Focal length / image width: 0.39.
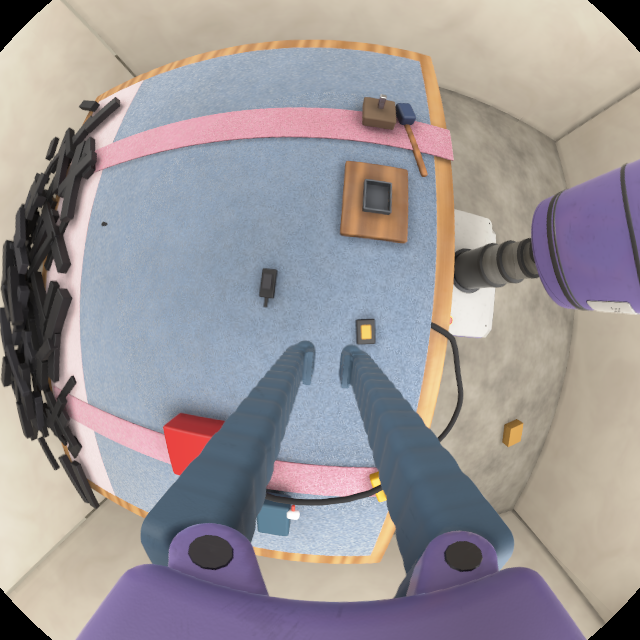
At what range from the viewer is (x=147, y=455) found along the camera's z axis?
1.731 feet

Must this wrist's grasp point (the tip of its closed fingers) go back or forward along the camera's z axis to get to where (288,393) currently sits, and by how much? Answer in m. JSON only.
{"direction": "back", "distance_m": 0.143}

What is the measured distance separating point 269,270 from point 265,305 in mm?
69

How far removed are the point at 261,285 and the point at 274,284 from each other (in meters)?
0.026

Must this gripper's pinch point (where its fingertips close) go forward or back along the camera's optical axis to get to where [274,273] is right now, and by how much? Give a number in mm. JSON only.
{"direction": "forward", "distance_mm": 179}

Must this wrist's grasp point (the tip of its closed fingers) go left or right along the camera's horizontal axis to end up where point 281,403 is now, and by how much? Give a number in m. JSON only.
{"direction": "left", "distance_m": 0.030}

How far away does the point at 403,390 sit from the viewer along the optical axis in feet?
1.640

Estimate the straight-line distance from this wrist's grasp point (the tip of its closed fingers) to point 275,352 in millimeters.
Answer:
225

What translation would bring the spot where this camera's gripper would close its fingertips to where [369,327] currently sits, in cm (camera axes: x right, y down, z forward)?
(8.7, -3.8, 18.2)

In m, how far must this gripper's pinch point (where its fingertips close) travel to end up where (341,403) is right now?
0.243

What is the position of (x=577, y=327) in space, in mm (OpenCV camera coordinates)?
(1855, 54, 1129)

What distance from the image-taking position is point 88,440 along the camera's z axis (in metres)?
0.542

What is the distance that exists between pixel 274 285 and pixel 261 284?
0.026 m

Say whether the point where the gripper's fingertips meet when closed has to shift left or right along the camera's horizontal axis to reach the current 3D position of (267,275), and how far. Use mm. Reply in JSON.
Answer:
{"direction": "left", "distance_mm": 109}

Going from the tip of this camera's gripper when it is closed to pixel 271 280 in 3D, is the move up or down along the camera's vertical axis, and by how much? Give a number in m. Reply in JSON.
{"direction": "up", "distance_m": 0.128}

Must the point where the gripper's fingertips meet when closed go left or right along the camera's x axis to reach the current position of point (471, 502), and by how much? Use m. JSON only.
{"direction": "right", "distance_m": 0.037}

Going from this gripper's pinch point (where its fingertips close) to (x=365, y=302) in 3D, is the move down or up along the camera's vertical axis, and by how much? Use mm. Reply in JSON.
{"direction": "up", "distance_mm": 87}

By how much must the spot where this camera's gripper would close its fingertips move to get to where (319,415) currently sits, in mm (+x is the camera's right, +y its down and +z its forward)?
(-10, 151, 210)

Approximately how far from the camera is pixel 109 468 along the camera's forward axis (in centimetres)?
54.9

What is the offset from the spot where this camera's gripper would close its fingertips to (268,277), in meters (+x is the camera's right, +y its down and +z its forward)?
(-0.107, -0.134, 0.172)
